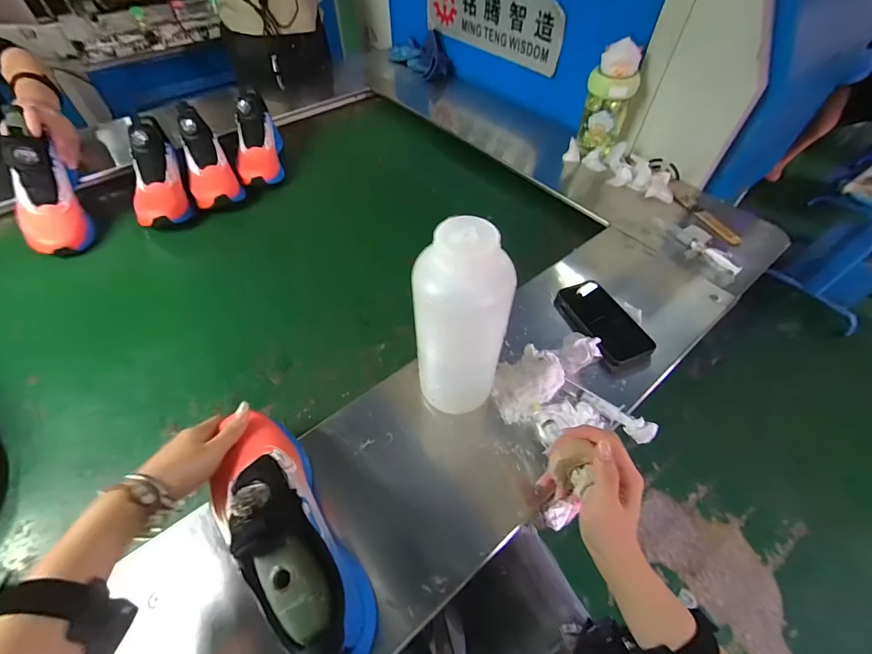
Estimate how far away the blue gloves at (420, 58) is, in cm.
113.3
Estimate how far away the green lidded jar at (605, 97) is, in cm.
77.8
